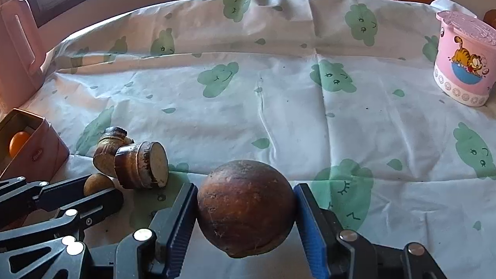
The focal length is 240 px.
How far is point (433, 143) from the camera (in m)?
0.16
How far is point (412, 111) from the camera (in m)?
0.18
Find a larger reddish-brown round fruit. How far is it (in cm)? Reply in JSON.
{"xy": [246, 202], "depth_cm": 9.3}
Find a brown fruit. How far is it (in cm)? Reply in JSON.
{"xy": [97, 182], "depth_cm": 14.6}
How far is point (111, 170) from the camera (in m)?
0.16
